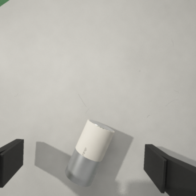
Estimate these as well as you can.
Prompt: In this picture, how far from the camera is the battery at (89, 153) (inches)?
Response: 4.6

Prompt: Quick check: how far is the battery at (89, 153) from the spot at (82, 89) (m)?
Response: 0.059

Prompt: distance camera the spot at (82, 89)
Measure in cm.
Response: 14.2

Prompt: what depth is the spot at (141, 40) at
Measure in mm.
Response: 147

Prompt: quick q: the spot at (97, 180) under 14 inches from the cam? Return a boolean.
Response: true

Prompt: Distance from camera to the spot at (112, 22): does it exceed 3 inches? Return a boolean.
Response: true

